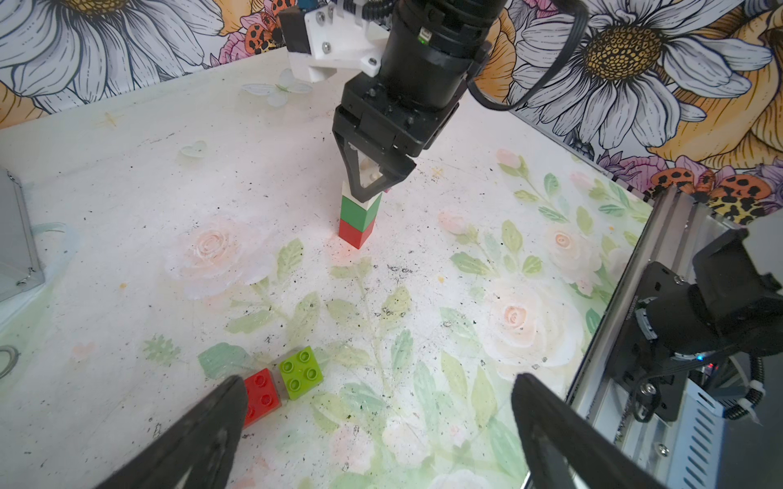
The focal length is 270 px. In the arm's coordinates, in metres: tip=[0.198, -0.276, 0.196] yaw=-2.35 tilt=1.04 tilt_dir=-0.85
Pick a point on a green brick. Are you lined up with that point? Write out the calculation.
Green brick: at (300, 371)
Going straight down, the gripper lands at: (357, 411)
Error right in the image ≈ -0.054 m
Error up in the image ≈ 0.029 m
Image right, in the arm's axes = (cos(yaw), sin(yaw)) = (cos(-2.35), sin(-2.35)) = (-0.703, -0.711)
Image up, in the arm's axes = (-sin(yaw), cos(yaw)) = (0.711, -0.703)
Move = error right * image right + error up * image up = -0.054 * (-0.703, -0.711) + 0.029 * (0.711, -0.703) = (0.059, 0.018) m
Target = tip + move = (0.198, -0.276) + (0.059, 0.018) = (0.257, -0.258) m
Length of the move = sqrt(0.059^2 + 0.018^2) = 0.062 m
Lined up (within 0.02 m)? 0.062 >= 0.02, so no
